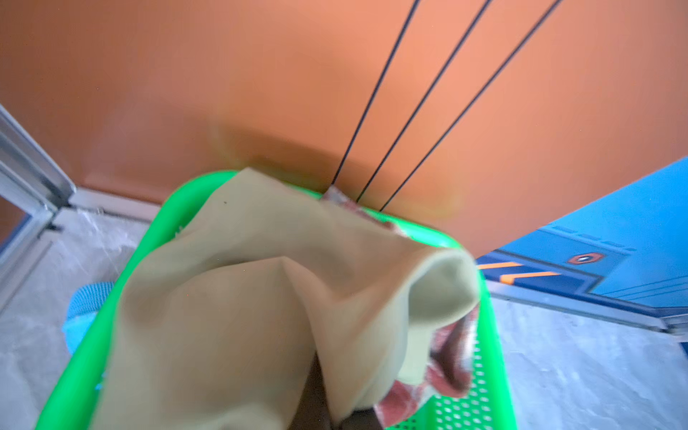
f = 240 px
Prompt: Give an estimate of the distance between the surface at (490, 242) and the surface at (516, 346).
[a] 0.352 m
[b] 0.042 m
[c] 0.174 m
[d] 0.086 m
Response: [c] 0.174 m

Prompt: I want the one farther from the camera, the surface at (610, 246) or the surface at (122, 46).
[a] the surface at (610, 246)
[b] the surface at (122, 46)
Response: [a] the surface at (610, 246)

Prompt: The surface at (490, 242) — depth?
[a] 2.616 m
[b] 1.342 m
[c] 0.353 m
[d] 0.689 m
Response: [c] 0.353 m

